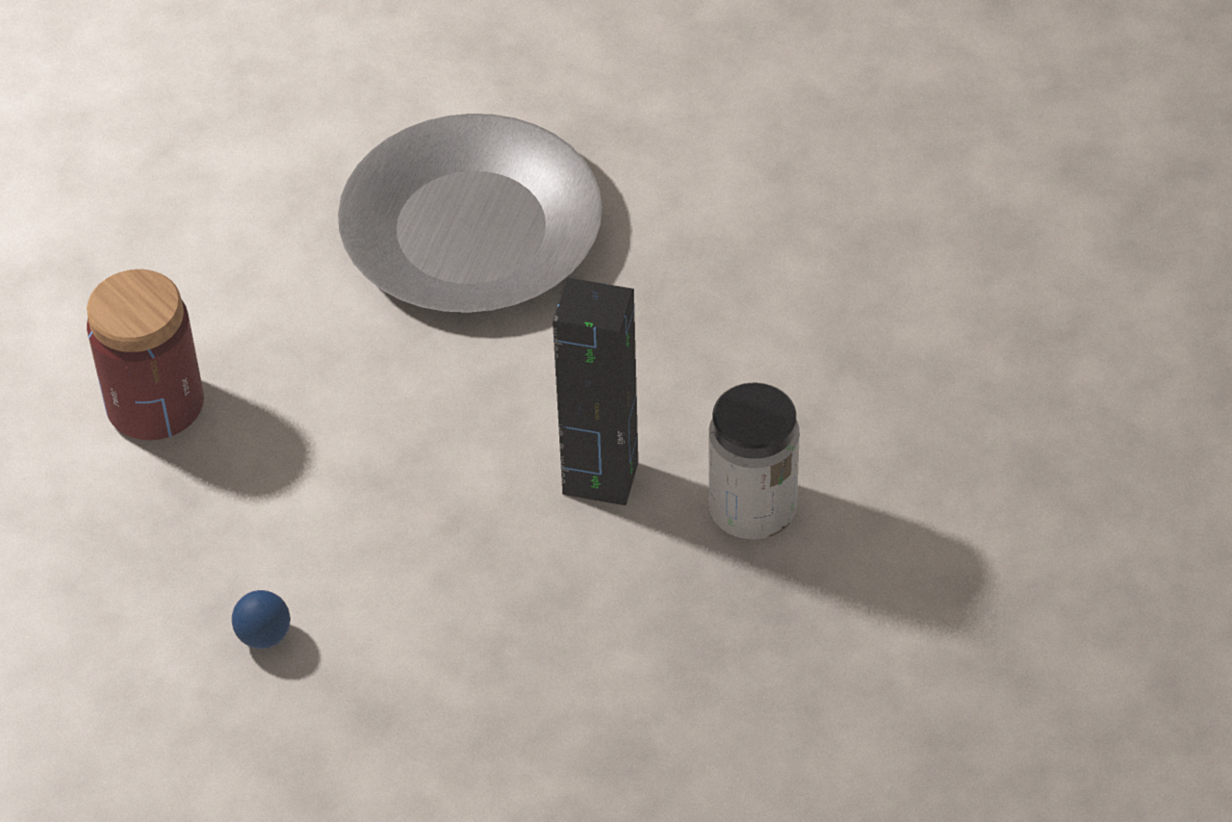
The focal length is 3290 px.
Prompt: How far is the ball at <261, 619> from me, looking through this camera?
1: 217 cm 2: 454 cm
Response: 1

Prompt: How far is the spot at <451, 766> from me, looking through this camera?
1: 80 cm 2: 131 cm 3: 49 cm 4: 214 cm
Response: 4

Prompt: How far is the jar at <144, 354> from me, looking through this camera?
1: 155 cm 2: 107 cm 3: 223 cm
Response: 3

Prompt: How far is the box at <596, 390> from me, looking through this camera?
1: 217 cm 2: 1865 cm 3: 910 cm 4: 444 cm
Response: 1

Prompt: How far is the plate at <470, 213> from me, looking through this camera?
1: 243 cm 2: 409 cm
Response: 1

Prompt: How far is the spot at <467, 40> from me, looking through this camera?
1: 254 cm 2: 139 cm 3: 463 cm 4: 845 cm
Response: 1

